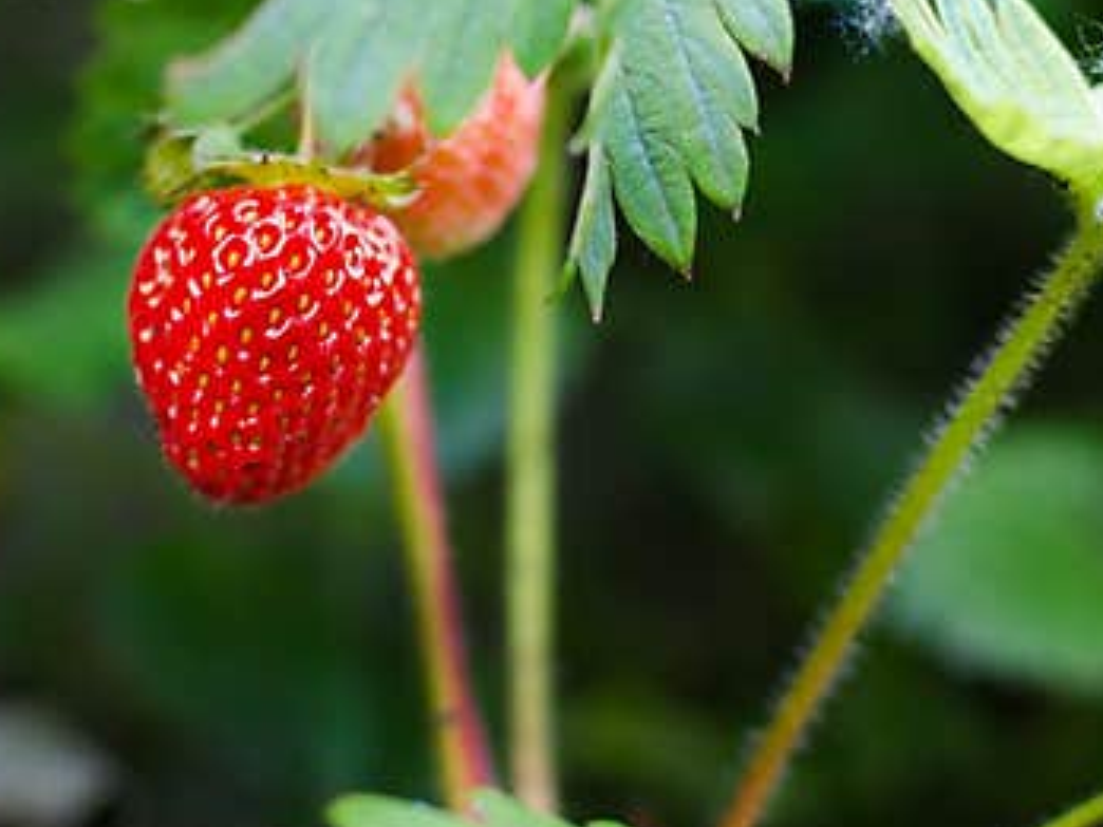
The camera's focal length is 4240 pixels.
The green stem at (534, 480) vs the surface at (584, 755): is the first one farther from the camera?
Answer:
No
Am I right that the surface at (39, 36) is closer to the camera than the strawberry calyx at (261, 166), or not?
Answer:
No
Is the reddish stem at (435, 590) less than 0.44 metres away from where the picture was taken?
Answer:
Yes
Which is closer to where the photo was taken from, the ripe red strawberry at (270, 334) or the surface at (198, 673)?
Answer:
ripe red strawberry at (270, 334)
Let me know the depth of the surface at (451, 156). Measure in meters.
Answer:
0.293
In three-dimensional space, how far apart are the green stem at (534, 480) and the reddish stem at (435, 590)? Measure in meters.
Answer:
0.016
